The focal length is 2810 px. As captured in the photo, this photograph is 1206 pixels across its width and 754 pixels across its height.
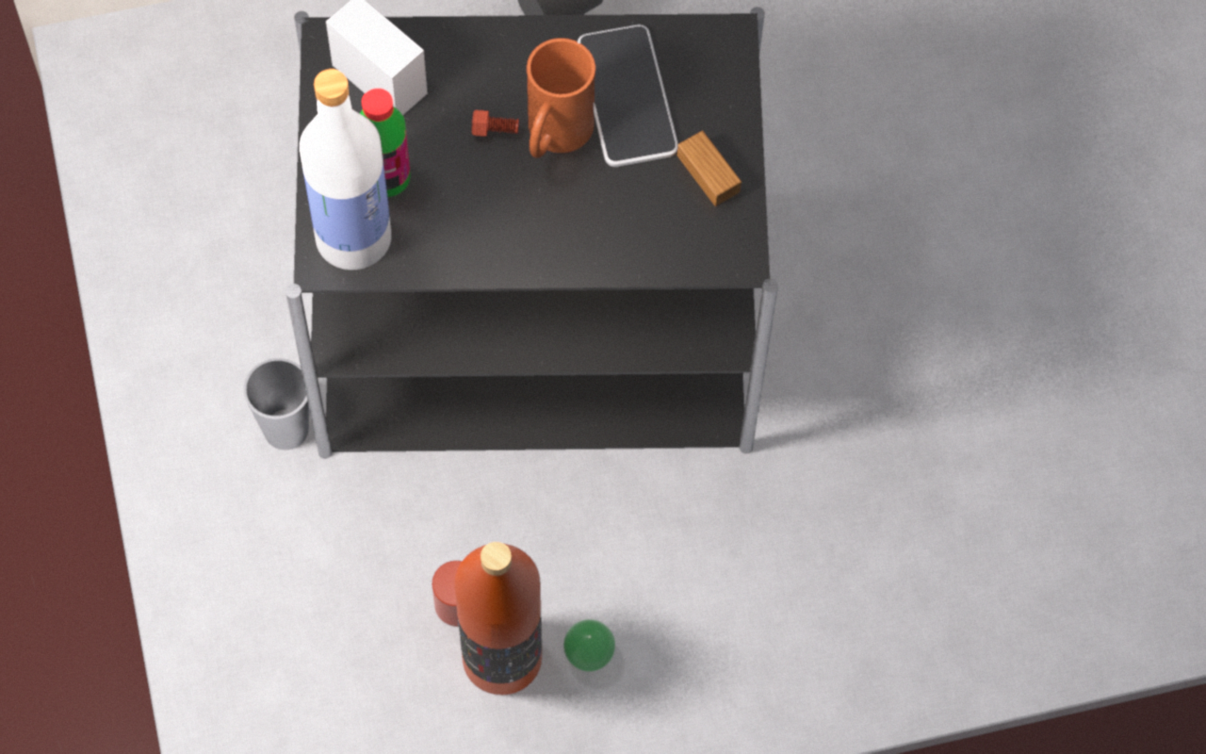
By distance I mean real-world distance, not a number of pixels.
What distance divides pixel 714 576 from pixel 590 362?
11.85 inches

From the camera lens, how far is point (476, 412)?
3.193 m

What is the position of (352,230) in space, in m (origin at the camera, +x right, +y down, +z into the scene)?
(-0.244, -0.143, 2.733)

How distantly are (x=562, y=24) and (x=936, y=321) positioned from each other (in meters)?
0.616

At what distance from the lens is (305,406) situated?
3.088 m

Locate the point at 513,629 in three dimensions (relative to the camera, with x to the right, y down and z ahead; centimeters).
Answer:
(-9.1, 25.8, 287.2)

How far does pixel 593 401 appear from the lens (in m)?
3.200

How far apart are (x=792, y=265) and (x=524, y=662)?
60.8 cm

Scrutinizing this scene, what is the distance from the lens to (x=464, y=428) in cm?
318.4

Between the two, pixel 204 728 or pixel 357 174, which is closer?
pixel 357 174

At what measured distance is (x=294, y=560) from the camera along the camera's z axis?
3.121 m

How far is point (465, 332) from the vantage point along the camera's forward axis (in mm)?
3008

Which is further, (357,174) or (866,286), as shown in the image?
(866,286)

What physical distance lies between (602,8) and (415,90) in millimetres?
609

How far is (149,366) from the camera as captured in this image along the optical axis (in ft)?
10.555

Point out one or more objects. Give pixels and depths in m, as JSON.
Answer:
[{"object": "ball", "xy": [589, 645], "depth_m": 3.026}, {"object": "block", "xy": [708, 168], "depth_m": 2.835}]

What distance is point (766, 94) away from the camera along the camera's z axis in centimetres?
337.6

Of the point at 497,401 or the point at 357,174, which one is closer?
the point at 357,174
